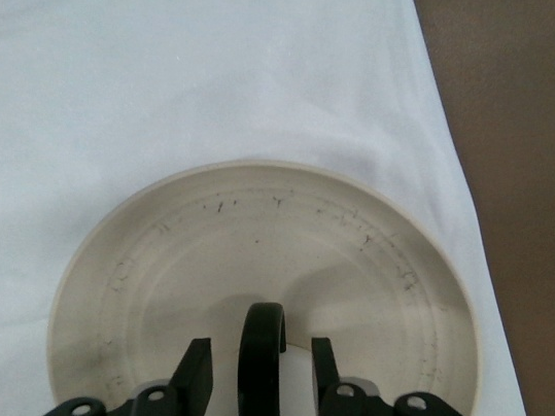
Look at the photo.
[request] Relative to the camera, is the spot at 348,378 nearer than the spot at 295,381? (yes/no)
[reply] Yes.
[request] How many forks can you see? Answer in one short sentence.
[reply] I can't see any forks.
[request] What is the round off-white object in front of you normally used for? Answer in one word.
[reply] Eating
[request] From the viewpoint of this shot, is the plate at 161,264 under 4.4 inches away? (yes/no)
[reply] No.
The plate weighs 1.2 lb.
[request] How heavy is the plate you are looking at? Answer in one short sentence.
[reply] The plate weighs 1.2 lb.
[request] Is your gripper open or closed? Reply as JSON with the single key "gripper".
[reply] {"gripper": "open"}
